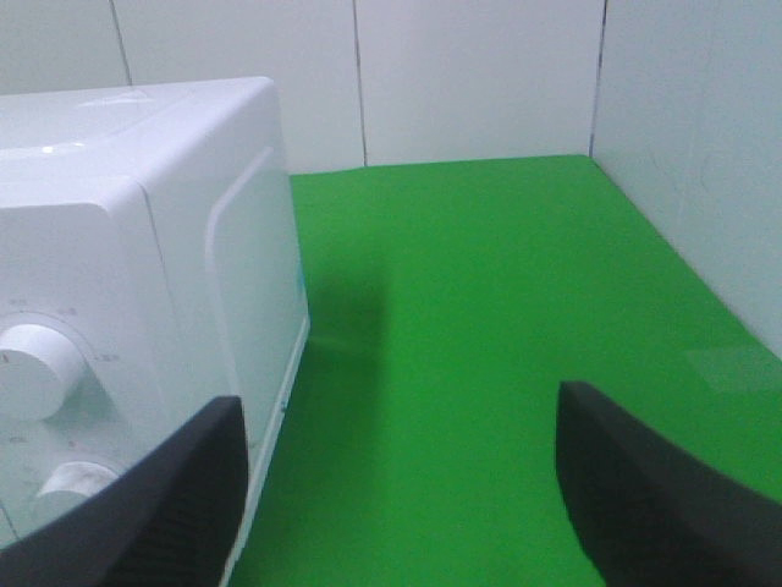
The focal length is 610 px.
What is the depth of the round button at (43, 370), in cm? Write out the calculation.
Real size ≈ 3.7 cm
Edge pixels: (43, 327), (43, 418)
Size in pixels = 418 − 327 = 91 px
Distance from the camera = focal length × real size ÷ size in pixels = 610 × 3.7 ÷ 91 = 24.8 cm
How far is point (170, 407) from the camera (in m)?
0.271
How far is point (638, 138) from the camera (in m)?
0.774
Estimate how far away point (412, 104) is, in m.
0.944
